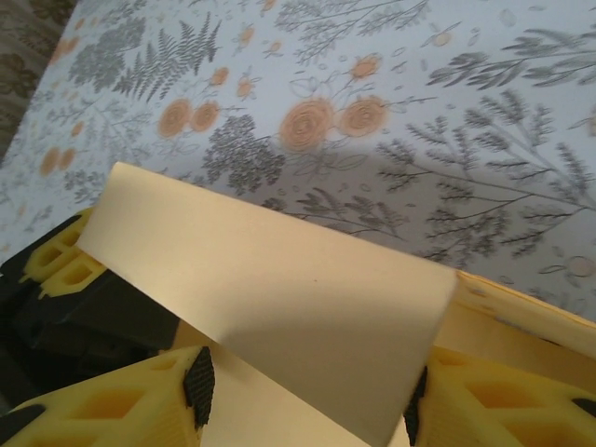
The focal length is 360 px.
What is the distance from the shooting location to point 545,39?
18.7 cm

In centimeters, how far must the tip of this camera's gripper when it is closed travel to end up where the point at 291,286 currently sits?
2.0

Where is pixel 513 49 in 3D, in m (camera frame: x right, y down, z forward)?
(0.114, -0.093, 0.193)

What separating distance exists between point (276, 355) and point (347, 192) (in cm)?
14.2

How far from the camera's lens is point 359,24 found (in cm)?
25.4

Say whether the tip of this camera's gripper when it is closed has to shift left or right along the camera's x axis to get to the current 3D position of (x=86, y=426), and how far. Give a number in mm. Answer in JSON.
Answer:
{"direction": "left", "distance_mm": 35}

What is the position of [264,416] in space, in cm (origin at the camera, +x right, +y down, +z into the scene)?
(-1.9, 10.4, 19.4)

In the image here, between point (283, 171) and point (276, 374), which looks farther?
point (283, 171)

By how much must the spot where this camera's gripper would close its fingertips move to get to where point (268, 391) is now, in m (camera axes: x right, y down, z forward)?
(-0.019, 0.056, 0.103)

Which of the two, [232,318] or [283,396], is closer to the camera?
[232,318]

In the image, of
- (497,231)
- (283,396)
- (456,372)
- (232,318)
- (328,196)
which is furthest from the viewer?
(328,196)

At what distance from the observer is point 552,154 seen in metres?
0.168

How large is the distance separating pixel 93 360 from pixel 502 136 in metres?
0.214

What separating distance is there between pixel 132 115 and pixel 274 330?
352mm

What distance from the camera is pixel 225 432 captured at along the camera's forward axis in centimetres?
20.2

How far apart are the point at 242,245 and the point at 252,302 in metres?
0.018

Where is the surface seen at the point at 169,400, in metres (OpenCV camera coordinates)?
(-0.024, 0.032, 0.065)

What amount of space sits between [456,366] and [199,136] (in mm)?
277

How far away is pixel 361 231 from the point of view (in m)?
0.204

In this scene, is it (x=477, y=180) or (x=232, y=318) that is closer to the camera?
(x=232, y=318)

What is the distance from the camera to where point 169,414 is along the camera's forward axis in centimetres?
6.5

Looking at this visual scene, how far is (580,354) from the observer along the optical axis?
13.8 cm

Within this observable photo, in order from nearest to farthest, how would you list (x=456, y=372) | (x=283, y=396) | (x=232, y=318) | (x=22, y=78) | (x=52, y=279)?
(x=456, y=372) < (x=232, y=318) < (x=52, y=279) < (x=283, y=396) < (x=22, y=78)

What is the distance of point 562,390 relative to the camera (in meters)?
0.065

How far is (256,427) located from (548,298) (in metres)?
0.157

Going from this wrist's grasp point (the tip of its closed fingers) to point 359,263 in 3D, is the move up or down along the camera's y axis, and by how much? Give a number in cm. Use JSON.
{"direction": "up", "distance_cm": 2.6}

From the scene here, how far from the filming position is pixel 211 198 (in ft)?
0.391
